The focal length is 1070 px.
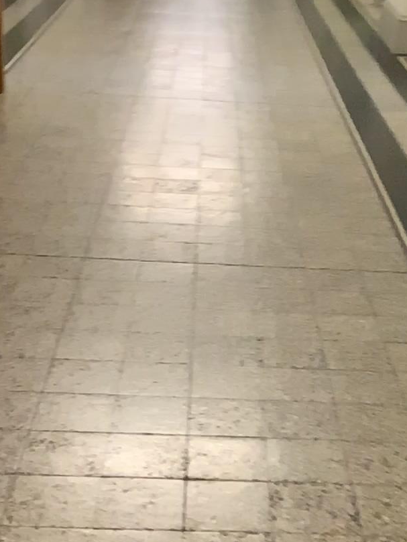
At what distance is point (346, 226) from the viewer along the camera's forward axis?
4.25 meters

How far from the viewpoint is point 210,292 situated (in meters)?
3.60

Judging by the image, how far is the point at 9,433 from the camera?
2728mm

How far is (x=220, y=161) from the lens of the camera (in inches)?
196

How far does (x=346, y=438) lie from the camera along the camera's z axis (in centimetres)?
277

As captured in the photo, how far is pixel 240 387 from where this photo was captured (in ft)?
9.82

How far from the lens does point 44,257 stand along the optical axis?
3.82 meters
